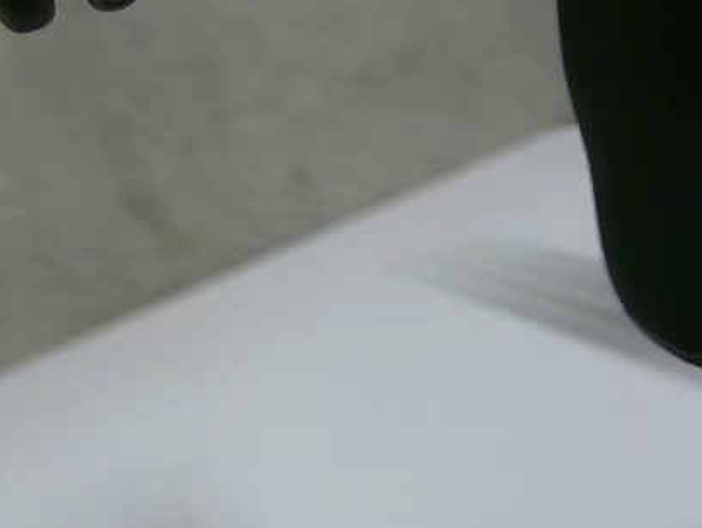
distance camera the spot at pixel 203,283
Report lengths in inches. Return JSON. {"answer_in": 29.2}
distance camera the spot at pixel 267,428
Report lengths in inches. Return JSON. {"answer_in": 18.4}
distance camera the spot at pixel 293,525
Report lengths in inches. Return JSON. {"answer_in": 15.2}
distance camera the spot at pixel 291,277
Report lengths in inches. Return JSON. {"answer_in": 27.8}
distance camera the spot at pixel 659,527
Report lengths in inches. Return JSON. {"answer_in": 13.5}
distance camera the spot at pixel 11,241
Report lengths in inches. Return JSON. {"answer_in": 24.7}
